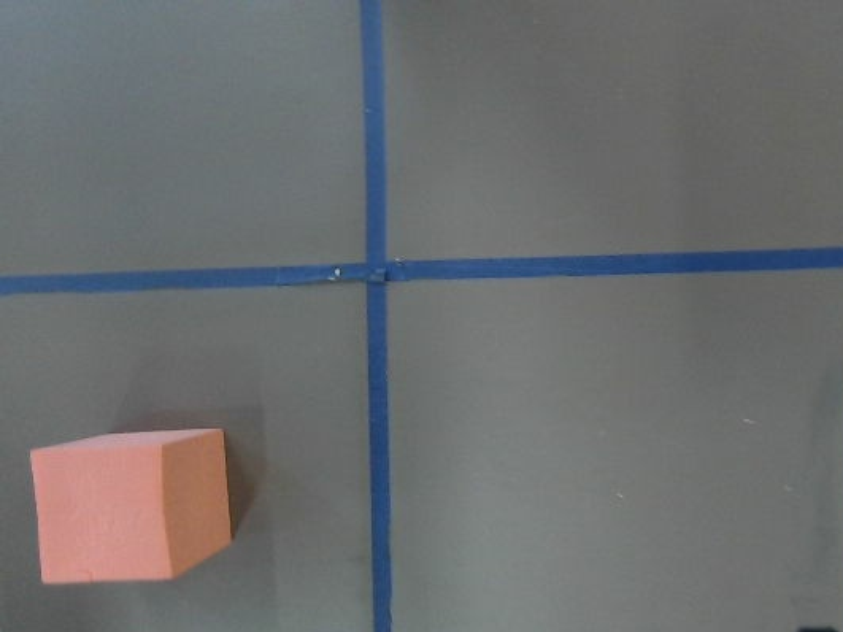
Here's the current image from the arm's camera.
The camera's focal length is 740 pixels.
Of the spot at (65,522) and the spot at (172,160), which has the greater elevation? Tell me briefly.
The spot at (65,522) is higher.

